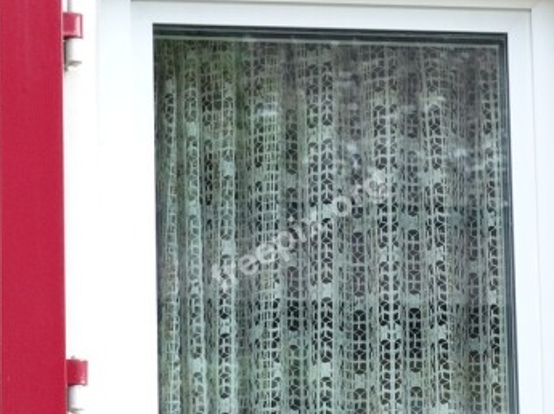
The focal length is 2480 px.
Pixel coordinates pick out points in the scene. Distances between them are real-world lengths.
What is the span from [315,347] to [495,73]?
58 centimetres

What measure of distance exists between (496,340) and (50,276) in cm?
82

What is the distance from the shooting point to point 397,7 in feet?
13.9

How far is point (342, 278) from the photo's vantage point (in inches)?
162

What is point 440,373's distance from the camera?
409 cm

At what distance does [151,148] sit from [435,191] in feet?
1.58

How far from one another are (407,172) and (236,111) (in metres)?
0.30

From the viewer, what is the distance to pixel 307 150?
418 cm

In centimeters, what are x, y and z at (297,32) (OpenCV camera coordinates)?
(4, -30, 423)

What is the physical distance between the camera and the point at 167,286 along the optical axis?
4.09 meters

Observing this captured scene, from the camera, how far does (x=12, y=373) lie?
369cm

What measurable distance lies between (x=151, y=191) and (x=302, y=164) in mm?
263

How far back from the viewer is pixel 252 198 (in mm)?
4142

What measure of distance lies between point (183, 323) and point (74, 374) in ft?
1.14

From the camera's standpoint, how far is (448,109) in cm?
422

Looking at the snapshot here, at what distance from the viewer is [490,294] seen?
13.6ft

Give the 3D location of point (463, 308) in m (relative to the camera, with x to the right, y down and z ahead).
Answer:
(0.31, 0.17, 4.13)

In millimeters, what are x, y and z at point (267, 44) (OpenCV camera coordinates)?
(-16, -276, 4224)
